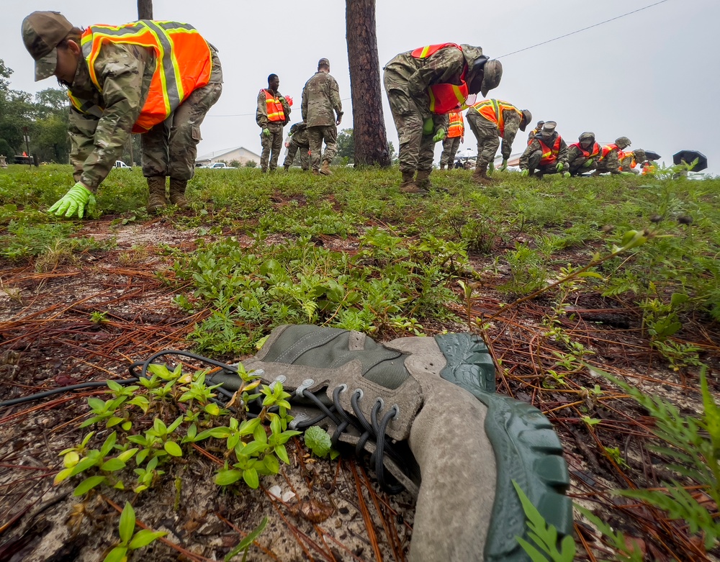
Q1. How far into the scene is the green rubber glove near x=74, y=202, counting from the camera? (Unit: cm) Round it. Just the number.
A1. 177

Q2. Could you estimate how far the camouflage uniform near x=124, y=114 is from the camera? (Unit: cm) Round it. Just the number.
A2. 173

Q3. Guess how far the tan camouflage cap near x=45, y=39 is from the lens. (Unit: cm) Round it. Just the number.
A3. 160

Q4. How far is the surface at x=605, y=454 from where the picture was taken? (Unit: cm) Round it. Just the number.
A4. 79

Q5. Okay, the surface at x=475, y=434 versus the orange safety vest near x=169, y=62: which one's closer to the camera?
A5. surface at x=475, y=434

